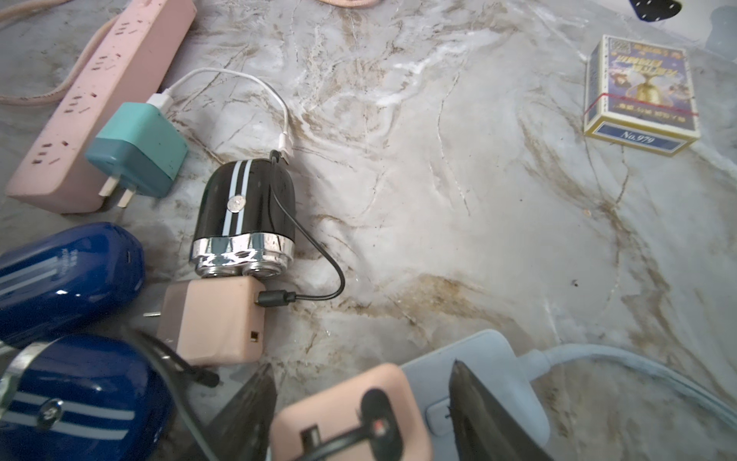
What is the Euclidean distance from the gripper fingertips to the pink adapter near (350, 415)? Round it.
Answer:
2 centimeters
